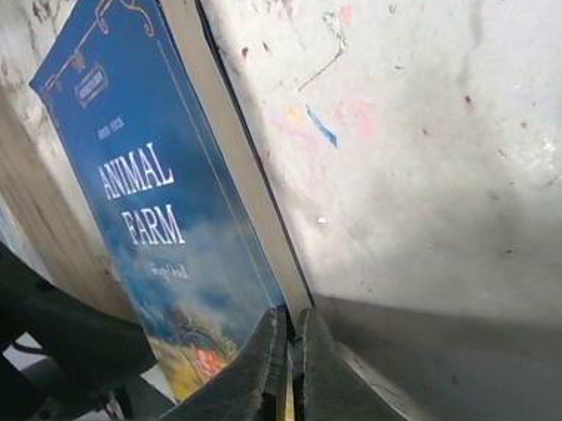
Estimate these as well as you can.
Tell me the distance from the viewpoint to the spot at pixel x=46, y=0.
approx. 23.4 centimetres
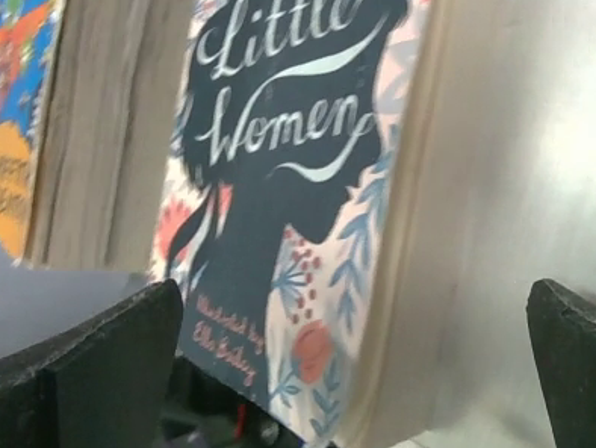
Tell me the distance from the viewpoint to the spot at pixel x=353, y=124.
approx. 16.8 centimetres
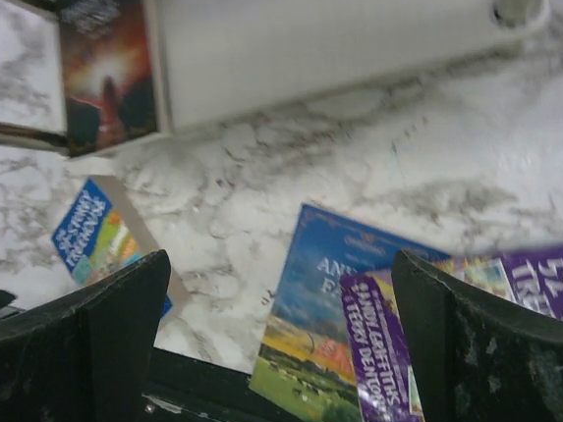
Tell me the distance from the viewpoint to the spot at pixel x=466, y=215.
approx. 32.5 centimetres
